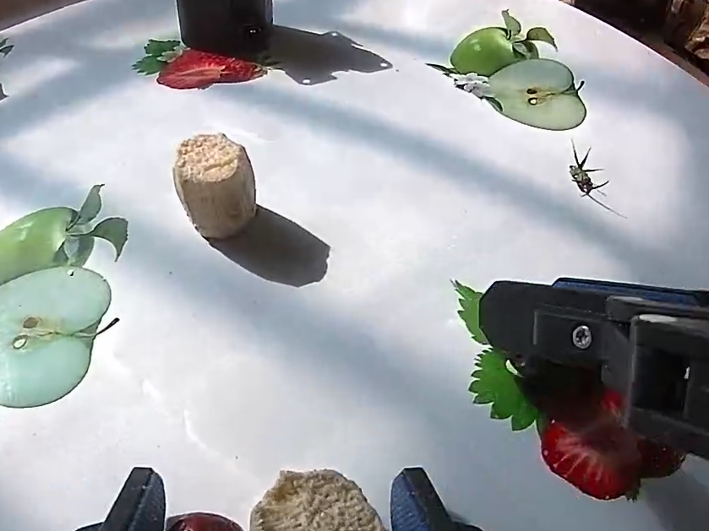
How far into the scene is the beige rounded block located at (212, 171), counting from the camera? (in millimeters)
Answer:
157 millimeters
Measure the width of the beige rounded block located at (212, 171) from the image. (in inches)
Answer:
1.0 inches
